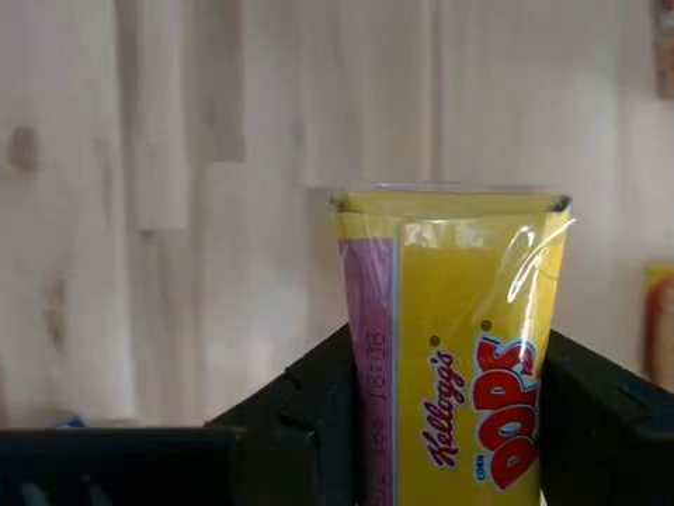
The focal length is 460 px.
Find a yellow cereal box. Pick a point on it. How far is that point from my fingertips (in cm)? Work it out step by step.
Where the fingertips would meet: pixel (446, 330), depth ≈ 10.9 cm
Yellow cereal box: pixel (451, 253), depth ≈ 7.3 cm
Forward = object depth - fingertip depth = 7.3 - 10.9 = -3.6 cm
Right of the fingertips ≈ -0.3 cm
Down from the fingertips ≈ -1.8 cm
Straight-line distance = √(forward² + right² + down²) = √((-3.6)² + (-0.3)² + (-1.8)²) = 4.0 cm
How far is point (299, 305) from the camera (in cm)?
35.8
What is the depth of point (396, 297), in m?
0.074
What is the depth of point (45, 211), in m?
0.326
